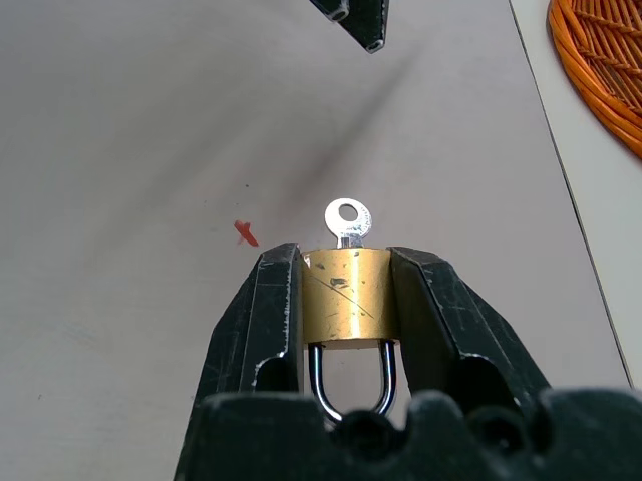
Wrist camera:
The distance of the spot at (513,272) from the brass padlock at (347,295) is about 17.2 cm.
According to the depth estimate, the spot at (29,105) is 18.4 cm from the camera.
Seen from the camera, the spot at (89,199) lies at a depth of 17.4 cm.
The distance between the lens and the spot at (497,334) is 6.6 cm.
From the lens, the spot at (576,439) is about 5.0 cm away.
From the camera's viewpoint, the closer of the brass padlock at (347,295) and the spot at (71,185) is the brass padlock at (347,295).
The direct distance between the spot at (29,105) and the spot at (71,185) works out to 4.8 cm.
